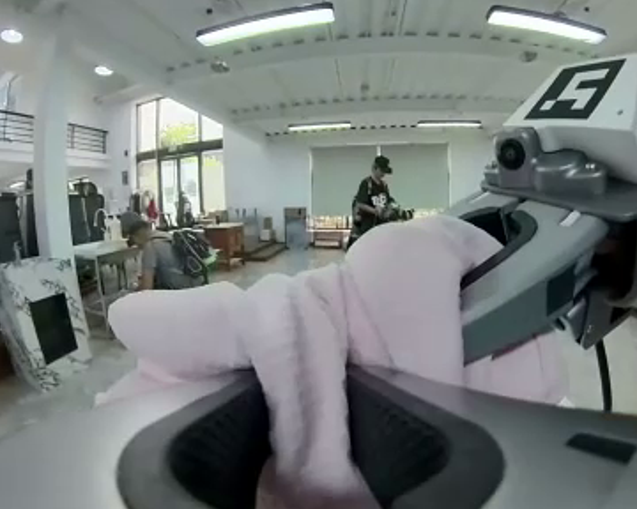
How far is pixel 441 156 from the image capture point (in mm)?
4827

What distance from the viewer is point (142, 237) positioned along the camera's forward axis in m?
1.91

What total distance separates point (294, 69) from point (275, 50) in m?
0.61

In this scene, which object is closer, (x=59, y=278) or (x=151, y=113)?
(x=59, y=278)

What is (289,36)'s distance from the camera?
226.5 cm

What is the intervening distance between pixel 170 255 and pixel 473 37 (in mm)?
3638

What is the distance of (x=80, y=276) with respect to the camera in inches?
80.68

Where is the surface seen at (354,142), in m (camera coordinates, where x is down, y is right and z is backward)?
(-2.186, 0.722, -4.928)

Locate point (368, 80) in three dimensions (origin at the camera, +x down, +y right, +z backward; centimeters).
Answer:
(-248.9, 74.9, -337.0)

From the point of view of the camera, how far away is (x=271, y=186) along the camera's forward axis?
5139 mm

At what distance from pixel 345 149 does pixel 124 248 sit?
422.0 cm

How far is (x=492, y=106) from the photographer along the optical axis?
12.310 ft

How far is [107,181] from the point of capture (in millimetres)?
4766

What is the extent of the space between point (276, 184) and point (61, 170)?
3.85 meters

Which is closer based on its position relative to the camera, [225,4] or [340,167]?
[225,4]

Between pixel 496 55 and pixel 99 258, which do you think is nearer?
pixel 99 258

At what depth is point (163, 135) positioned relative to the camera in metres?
4.64

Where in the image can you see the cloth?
(315, 372)
